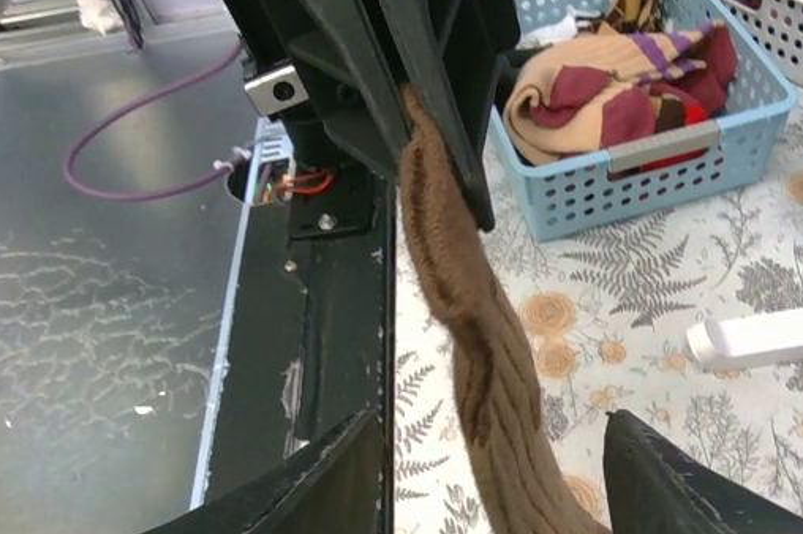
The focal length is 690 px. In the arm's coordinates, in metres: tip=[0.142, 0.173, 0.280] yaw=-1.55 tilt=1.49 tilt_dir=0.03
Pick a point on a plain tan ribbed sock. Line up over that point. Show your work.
Plain tan ribbed sock: pixel (549, 533)
Spot straight below the gripper: (489, 426)
Offset right in the image: about 0.011 m
Offset up in the image: about -0.021 m
Image right, in the arm's axes = (cos(yaw), sin(yaw)) = (cos(-1.55), sin(-1.55)) = (0.021, -1.000)
Image up, in the arm's axes = (-sin(yaw), cos(yaw)) = (1.000, 0.021)
Move = offset right * image right + offset up * image up = 0.011 * (0.021, -1.000) + (-0.021) * (1.000, 0.021) = (-0.021, -0.011) m
Target = tip + move = (0.142, 0.173) + (-0.021, -0.011) = (0.121, 0.162) m
Distance to move = sqrt((-0.021)^2 + (-0.011)^2) = 0.024 m
Lined up to begin with (within 0.02 m)? 0.024 >= 0.02, so no
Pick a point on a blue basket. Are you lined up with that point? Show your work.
Blue basket: pixel (573, 193)
Spot straight below the gripper: (489, 426)
Offset right in the image: about 0.033 m
Offset up in the image: about 0.307 m
Image right, in the arm's axes = (cos(yaw), sin(yaw)) = (cos(-1.55), sin(-1.55)) = (0.021, -1.000)
Image up, in the arm's axes = (-sin(yaw), cos(yaw)) = (1.000, 0.021)
Move = offset right * image right + offset up * image up = 0.033 * (0.021, -1.000) + 0.307 * (1.000, 0.021) = (0.308, -0.027) m
Target = tip + move = (0.142, 0.173) + (0.308, -0.027) = (0.450, 0.146) m
Distance to move = sqrt(0.308^2 + (-0.027)^2) = 0.309 m
Lined up (within 0.02 m)? 0.309 >= 0.02, so no
